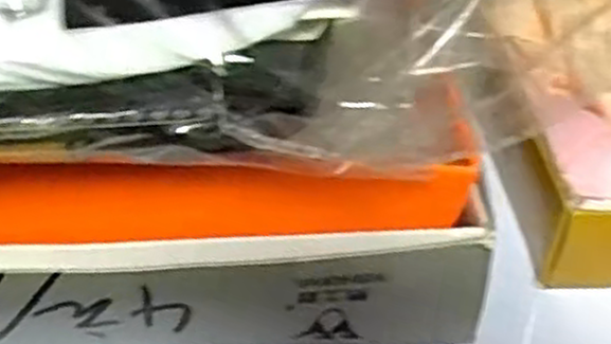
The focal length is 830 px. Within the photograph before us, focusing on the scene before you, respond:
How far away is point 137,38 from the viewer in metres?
0.172

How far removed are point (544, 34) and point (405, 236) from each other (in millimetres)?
145

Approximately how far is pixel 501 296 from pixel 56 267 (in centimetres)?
15.6

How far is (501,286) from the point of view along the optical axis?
30.6 centimetres

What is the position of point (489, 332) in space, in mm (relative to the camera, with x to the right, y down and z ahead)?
(62, 54, 298)

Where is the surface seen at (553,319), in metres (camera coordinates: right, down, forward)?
(0.083, 0.049, 0.301)

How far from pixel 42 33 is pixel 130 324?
0.374ft

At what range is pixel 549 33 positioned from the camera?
0.348 meters

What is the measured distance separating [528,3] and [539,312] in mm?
132

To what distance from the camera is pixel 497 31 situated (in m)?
0.354

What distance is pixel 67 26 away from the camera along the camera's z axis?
0.564 ft

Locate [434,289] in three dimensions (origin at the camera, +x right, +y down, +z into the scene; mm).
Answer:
(38, 35, 258)

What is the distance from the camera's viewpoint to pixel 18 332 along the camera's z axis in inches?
10.12

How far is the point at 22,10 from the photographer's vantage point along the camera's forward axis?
0.164 meters

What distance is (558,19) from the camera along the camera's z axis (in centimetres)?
34.6

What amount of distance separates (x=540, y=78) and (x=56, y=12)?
0.222m

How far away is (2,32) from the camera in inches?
6.60
